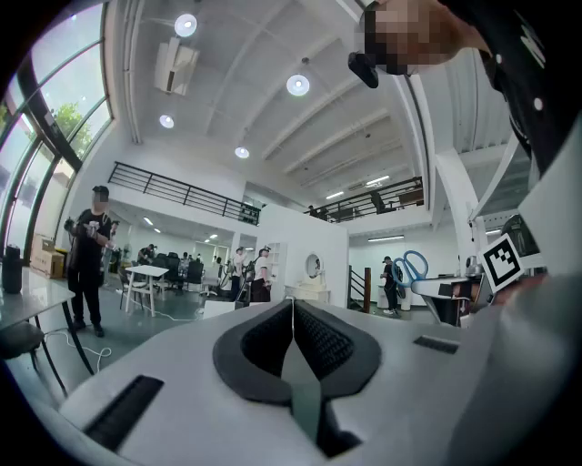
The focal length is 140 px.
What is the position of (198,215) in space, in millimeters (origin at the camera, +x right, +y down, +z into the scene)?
(-3206, -551, 4248)

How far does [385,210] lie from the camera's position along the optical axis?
3.763 metres

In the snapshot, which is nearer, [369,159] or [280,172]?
[369,159]

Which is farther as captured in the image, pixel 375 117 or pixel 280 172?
pixel 280 172

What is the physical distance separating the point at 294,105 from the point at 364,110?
8.146 ft

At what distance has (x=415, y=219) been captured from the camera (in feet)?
9.686

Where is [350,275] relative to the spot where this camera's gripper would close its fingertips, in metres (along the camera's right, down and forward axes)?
(1.209, 0.852, 2.498)

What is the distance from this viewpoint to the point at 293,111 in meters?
4.022

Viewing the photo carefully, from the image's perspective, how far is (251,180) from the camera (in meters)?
5.926

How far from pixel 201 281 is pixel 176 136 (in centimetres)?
553.6

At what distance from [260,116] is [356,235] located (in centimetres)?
551.3

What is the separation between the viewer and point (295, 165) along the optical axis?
6414 millimetres

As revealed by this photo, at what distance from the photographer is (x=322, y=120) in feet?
14.101

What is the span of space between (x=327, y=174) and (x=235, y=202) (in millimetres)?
4684

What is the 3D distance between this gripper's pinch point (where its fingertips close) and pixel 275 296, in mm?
3913

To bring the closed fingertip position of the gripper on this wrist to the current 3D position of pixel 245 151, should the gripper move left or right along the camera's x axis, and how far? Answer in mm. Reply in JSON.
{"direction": "left", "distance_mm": 1600}

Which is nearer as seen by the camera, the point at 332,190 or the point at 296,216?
the point at 296,216

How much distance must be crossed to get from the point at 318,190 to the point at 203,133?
264.44 inches

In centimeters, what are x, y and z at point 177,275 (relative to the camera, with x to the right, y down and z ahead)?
(-333.4, 130.7, 327.9)

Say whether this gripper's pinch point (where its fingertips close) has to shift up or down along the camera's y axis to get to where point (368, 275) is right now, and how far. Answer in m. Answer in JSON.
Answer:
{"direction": "down", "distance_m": 1.181}

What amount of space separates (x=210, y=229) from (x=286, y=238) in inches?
124.73

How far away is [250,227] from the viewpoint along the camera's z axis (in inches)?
212.18

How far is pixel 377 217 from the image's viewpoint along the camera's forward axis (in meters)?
3.774

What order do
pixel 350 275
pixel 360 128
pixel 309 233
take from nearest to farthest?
pixel 350 275, pixel 309 233, pixel 360 128

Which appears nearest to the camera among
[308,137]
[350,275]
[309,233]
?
[350,275]

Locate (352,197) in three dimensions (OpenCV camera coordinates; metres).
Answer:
(2.133, -1.152, 4.477)

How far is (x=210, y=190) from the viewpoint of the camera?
4.725 metres
